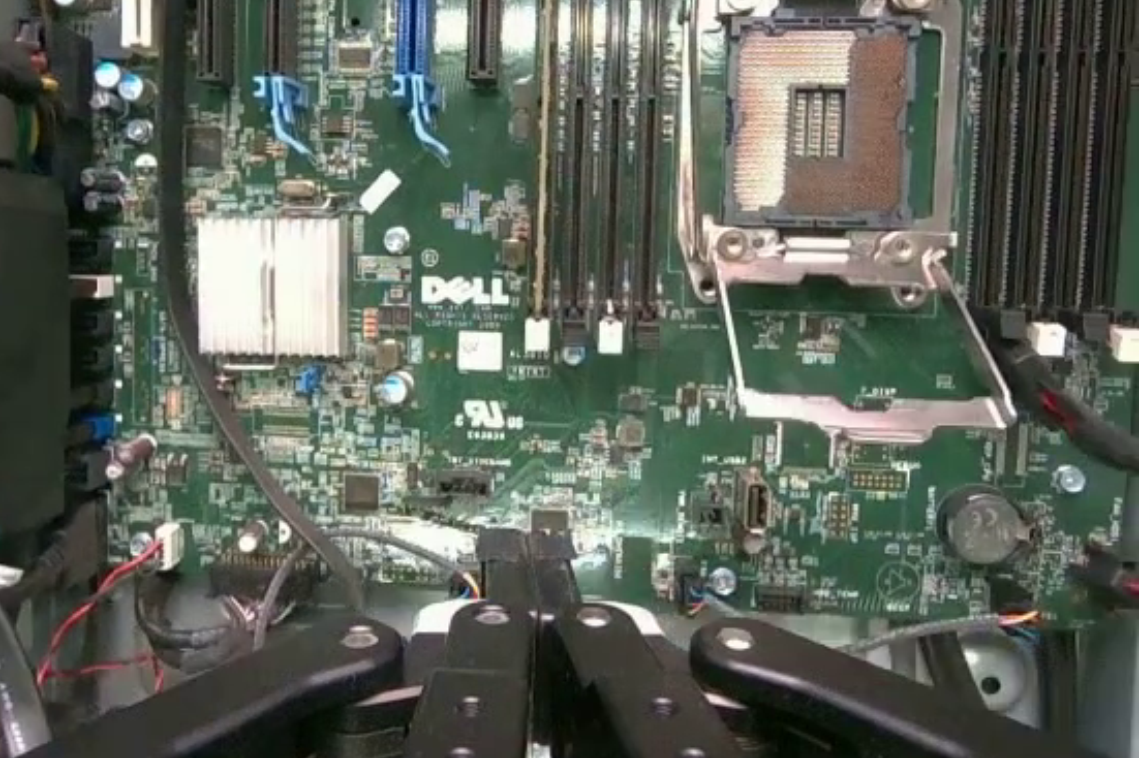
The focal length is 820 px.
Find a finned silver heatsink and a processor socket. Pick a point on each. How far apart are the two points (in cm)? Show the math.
Finned silver heatsink: at (273, 273), depth: about 24.4 cm
Processor socket: at (819, 87), depth: about 22.9 cm
Gap across the image: about 16.6 cm
Depth gap = 24.4 - 22.9 = 1.5 cm
Distance = sqrt(gap across the image^2 + depth gap^2) = sqrt(16.6^2 + 1.5^2) = 16.7 cm
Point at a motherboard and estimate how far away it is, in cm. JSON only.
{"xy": [631, 155], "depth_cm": 23.6}
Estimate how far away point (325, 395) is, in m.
0.252
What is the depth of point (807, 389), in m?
0.237
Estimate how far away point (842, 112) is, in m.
0.229
